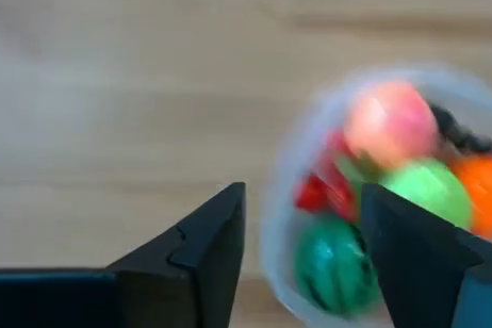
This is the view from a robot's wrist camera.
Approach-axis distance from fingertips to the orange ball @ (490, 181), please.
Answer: 8.2 centimetres
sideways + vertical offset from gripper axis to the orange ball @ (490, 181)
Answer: Right: 11.2 centimetres, down: 3.4 centimetres
